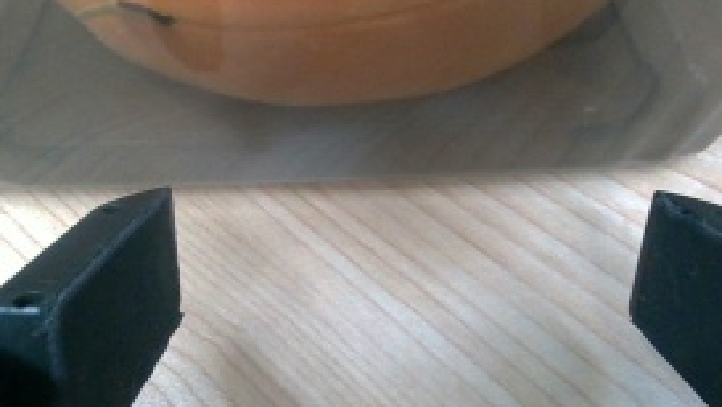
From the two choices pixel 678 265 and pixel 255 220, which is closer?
pixel 678 265

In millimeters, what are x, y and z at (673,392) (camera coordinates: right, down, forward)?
(57, 35, 107)

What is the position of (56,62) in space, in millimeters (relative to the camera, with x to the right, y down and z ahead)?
(-45, -21, 84)

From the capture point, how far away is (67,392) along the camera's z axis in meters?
0.064

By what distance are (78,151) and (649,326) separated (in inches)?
4.20

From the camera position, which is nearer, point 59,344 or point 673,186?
point 59,344

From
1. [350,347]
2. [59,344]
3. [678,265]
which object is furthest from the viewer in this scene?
[350,347]

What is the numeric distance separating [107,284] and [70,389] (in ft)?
0.044

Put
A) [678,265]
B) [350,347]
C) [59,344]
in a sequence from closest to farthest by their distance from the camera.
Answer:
[59,344] < [678,265] < [350,347]

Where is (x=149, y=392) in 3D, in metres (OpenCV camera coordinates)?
(-0.041, 0.037, 0.110)

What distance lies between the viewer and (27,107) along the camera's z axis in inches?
3.71

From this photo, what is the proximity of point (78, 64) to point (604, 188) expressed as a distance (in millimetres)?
109

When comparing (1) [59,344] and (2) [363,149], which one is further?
(2) [363,149]

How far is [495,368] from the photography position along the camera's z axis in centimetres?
11.0

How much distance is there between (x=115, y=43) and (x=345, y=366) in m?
0.070

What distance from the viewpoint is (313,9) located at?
72mm

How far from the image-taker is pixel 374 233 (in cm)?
12.7

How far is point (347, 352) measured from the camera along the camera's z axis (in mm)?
113

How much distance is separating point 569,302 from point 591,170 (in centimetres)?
3.4

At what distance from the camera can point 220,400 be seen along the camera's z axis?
0.109 metres

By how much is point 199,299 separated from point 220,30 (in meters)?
0.065

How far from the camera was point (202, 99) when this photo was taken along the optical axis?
9.2cm

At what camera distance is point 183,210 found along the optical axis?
5.21 inches
